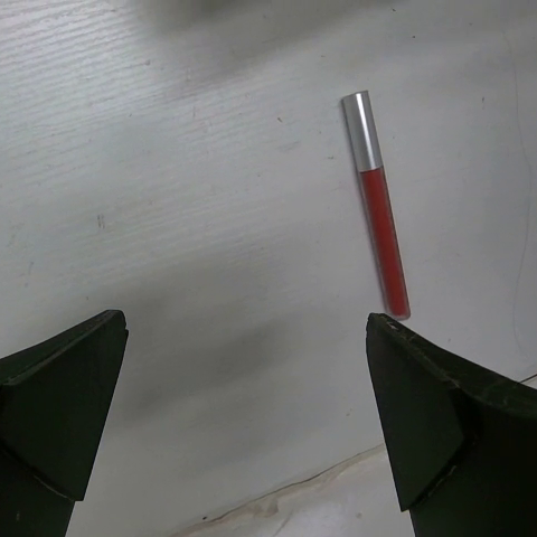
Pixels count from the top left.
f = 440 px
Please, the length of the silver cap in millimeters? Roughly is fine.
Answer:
about 41 mm
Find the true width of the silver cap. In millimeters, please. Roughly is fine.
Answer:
about 15 mm
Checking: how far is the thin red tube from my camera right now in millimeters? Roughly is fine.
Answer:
about 242 mm
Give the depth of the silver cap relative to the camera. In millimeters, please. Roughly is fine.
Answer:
about 231 mm
